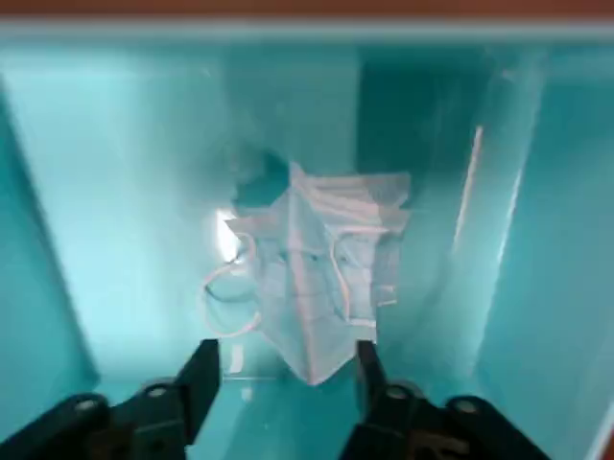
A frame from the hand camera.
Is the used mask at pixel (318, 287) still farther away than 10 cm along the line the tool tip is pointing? no
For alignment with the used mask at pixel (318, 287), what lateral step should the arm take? 1.3 cm to the right
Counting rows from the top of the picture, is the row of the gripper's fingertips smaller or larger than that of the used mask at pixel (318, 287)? larger
